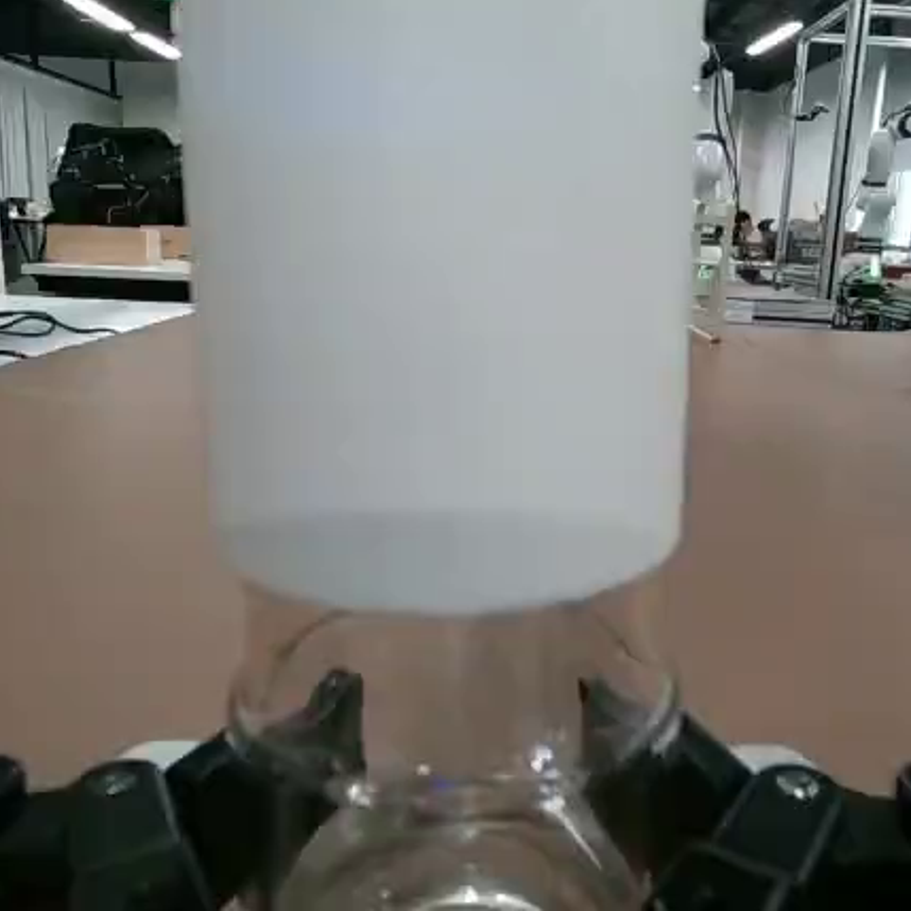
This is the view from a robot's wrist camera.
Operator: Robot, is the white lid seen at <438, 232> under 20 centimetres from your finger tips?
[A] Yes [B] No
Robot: [A] Yes
